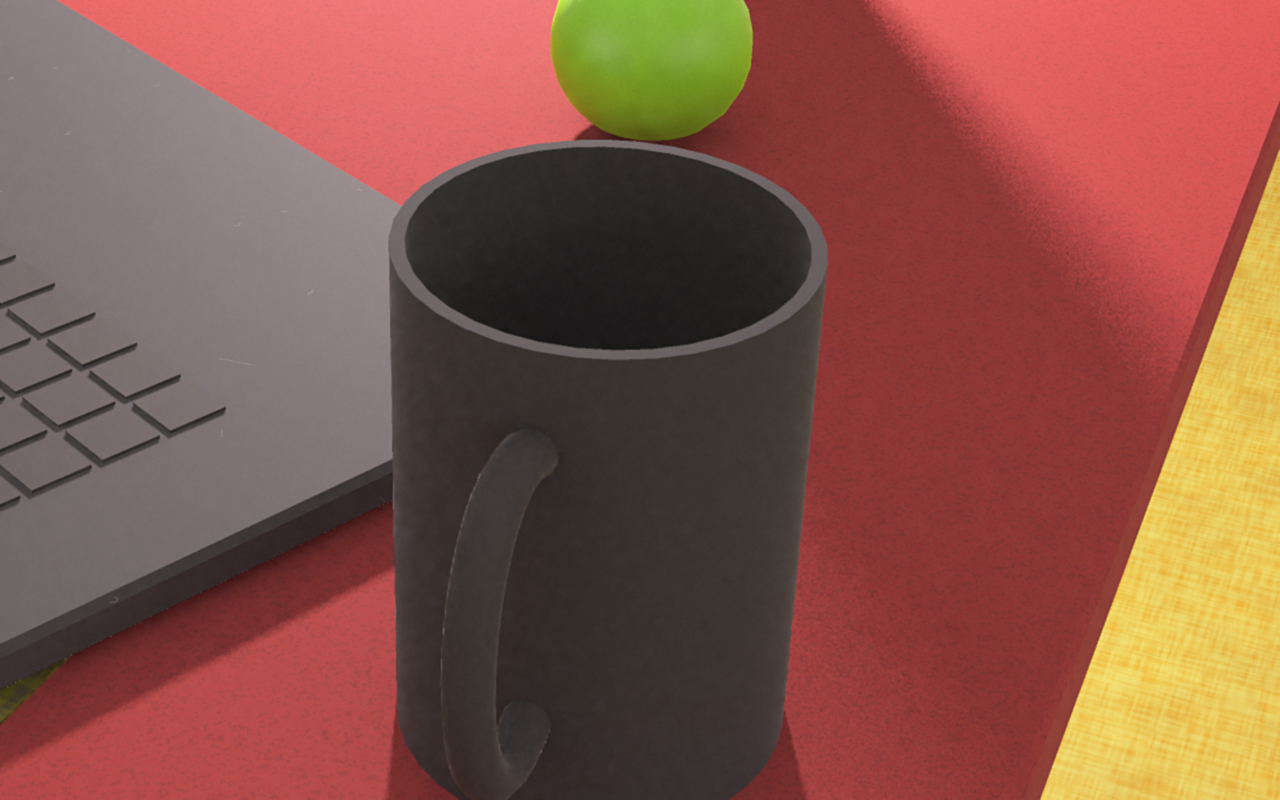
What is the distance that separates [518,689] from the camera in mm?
470

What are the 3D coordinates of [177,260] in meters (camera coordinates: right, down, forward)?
(-0.124, -0.037, 0.645)

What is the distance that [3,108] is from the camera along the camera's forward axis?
714mm

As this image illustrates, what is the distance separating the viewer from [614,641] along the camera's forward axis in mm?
461

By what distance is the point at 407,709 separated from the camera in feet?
1.647

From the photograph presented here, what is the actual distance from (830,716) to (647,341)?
3.55 inches

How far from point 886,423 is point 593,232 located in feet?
0.465

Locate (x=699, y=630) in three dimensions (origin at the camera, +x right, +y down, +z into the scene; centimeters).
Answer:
(1.1, 4.4, 46.5)

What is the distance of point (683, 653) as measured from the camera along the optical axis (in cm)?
46.7

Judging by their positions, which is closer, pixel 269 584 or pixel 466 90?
pixel 269 584

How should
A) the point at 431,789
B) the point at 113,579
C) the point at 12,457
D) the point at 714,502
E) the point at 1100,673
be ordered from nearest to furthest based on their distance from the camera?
the point at 714,502
the point at 431,789
the point at 113,579
the point at 12,457
the point at 1100,673

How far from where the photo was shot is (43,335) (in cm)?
61.1

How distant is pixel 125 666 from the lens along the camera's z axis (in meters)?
0.526

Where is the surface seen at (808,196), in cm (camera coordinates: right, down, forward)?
(5.0, -6.0, 71.7)

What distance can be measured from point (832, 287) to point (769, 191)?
7.74 inches

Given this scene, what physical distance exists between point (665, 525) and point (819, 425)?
174 millimetres

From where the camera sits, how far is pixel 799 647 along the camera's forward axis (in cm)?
54.1

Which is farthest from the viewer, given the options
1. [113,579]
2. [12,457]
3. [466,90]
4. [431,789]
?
[466,90]

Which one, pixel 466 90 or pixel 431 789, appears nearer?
pixel 431 789

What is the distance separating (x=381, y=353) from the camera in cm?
61.1

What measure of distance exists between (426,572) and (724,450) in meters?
0.068

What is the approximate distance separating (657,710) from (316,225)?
239 millimetres
